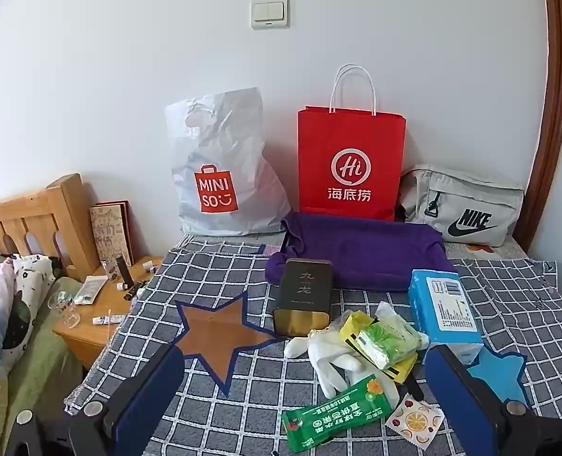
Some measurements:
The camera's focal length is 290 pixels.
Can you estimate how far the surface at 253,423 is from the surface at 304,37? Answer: Just about 75.4 cm.
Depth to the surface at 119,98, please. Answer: I'd say 68.6 cm.
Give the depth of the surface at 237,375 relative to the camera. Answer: It's roughly 34.3 cm from the lens.
